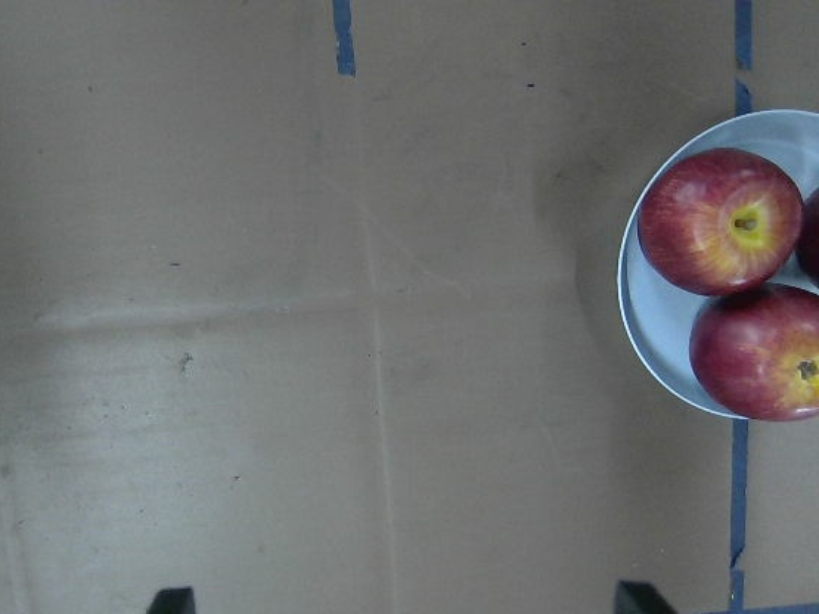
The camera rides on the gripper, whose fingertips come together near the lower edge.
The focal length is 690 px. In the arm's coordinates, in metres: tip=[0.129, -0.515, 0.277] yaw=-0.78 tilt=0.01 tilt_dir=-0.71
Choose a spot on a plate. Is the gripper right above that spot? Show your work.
Plate: pixel (651, 341)
Going straight down, the gripper lands at: (365, 402)
Error right in the image: about 0.178 m
Error up in the image: about 0.034 m
Image right, in the arm's axes = (cos(yaw), sin(yaw)) = (cos(-0.78), sin(-0.78)) = (0.711, -0.703)
Image up, in the arm's axes = (-sin(yaw), cos(yaw)) = (0.703, 0.711)
Move = error right * image right + error up * image up = 0.178 * (0.711, -0.703) + 0.034 * (0.703, 0.711) = (0.150, -0.101) m
Target = tip + move = (0.129, -0.515) + (0.150, -0.101) = (0.279, -0.616) m
Distance to move = sqrt(0.150^2 + (-0.101)^2) = 0.181 m
Lined up (within 0.02 m)? 0.181 >= 0.02, so no
